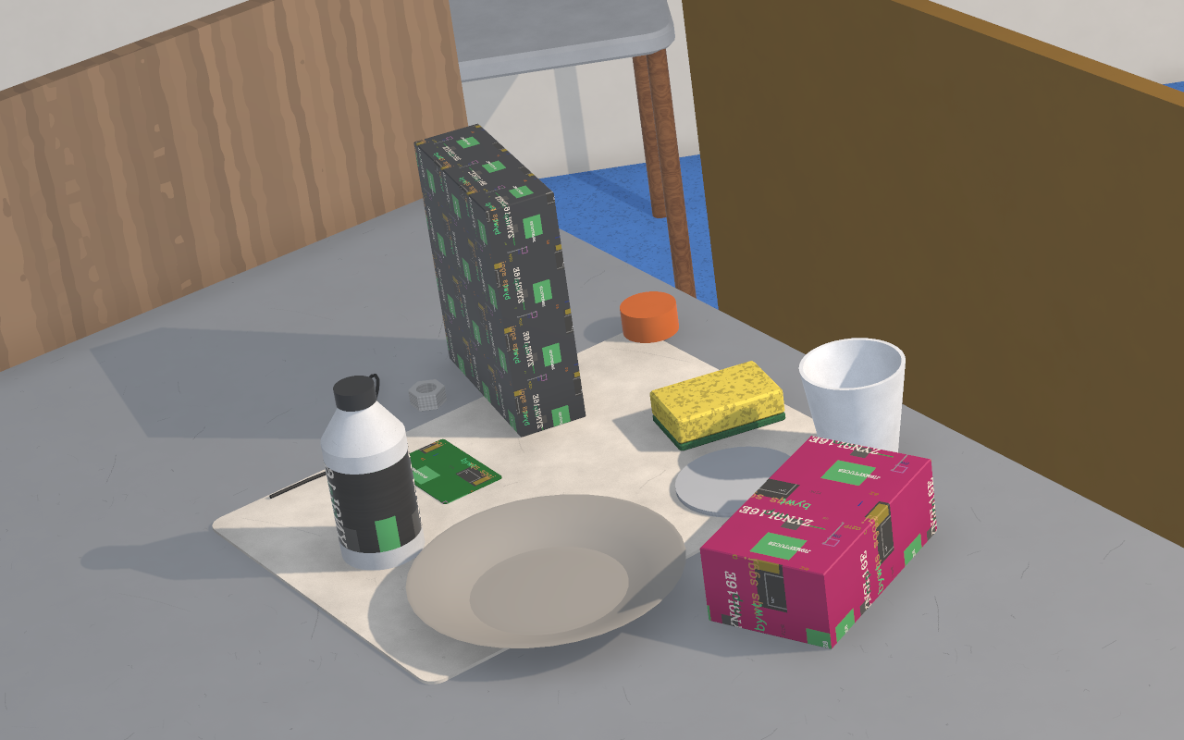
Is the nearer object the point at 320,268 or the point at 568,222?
the point at 320,268

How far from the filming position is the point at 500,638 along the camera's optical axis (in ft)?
7.137

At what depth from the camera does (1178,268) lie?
2.525m

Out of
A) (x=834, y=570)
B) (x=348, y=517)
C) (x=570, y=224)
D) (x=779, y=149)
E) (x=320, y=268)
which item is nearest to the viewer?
(x=834, y=570)

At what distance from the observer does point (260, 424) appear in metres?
2.520

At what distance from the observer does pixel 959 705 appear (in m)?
2.062

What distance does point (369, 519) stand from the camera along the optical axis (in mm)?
2275

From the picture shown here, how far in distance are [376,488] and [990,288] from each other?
718mm

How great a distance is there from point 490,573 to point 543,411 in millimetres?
211

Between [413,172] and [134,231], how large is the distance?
284 mm

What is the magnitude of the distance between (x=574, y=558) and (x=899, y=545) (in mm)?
239

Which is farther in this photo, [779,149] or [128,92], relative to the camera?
[779,149]

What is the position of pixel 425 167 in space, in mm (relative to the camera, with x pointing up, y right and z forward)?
(159, -131, 2466)

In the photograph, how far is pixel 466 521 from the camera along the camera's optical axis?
229.8cm

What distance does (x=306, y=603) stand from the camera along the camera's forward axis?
2.273 meters

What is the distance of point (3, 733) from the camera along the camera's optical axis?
7.135 ft

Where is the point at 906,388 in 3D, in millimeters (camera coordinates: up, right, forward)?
(-18, 293, 2919)
